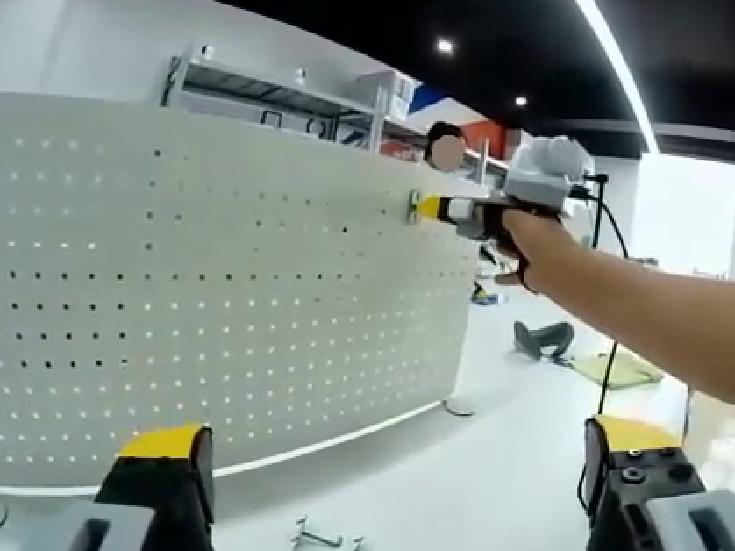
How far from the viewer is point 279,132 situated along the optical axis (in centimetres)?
32.5

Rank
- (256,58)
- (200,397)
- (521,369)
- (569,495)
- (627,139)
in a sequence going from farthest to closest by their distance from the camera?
(627,139) > (256,58) > (521,369) > (569,495) > (200,397)

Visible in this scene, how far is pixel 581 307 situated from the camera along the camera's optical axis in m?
0.284

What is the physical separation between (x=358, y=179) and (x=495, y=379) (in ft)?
1.753

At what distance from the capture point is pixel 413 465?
0.430 meters

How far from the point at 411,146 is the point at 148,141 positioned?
11.685 ft

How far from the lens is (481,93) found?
4.228 meters

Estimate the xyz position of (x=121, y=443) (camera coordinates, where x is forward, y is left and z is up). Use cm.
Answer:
(27.8, 24.2, -16.6)

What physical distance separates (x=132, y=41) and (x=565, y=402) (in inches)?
119.42

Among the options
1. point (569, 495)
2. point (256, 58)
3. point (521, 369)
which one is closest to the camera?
point (569, 495)

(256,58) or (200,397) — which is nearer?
(200,397)

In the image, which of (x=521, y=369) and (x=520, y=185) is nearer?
(x=520, y=185)

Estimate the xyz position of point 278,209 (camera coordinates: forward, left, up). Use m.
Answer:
(0.343, 0.086, 0.062)

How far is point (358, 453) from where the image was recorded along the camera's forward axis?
17.50 inches

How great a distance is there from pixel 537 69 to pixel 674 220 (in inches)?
122.92

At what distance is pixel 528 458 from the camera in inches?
17.43

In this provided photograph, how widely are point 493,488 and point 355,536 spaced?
185 millimetres

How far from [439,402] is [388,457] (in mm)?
190

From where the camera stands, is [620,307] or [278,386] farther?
[278,386]

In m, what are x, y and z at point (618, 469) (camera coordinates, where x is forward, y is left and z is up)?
(0.068, -0.062, -0.050)

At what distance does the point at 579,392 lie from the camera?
2.168ft

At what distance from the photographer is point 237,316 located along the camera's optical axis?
34.0cm

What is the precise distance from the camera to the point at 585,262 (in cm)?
28.3
